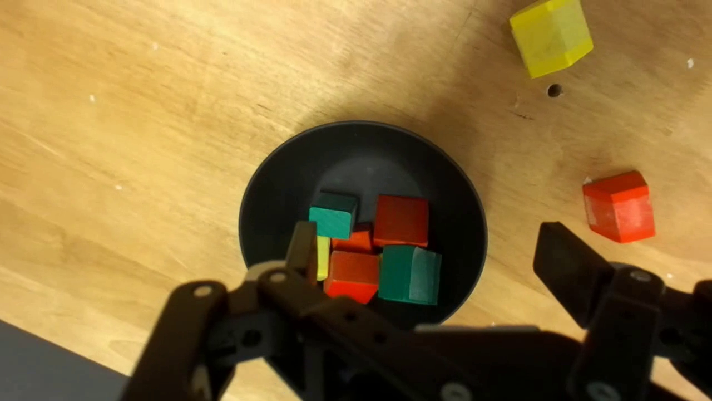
Say which is nearer to the lens: the spot at (x=99, y=172) or the spot at (x=562, y=71).
The spot at (x=562, y=71).

Given 40mm, is the spot at (x=322, y=314) nearer the camera than that? (yes/no)
No.

What is the distance between the camera and the spot at (x=194, y=142)?
337mm.

How far is the spot at (x=335, y=127) from where the picture was taken?
253mm.

The spot at (x=597, y=105) is how far from the camera?
292mm.

Determine whether the spot at (x=427, y=101) is positioned at a distance of less than 100mm from the camera. (yes/no)
No.

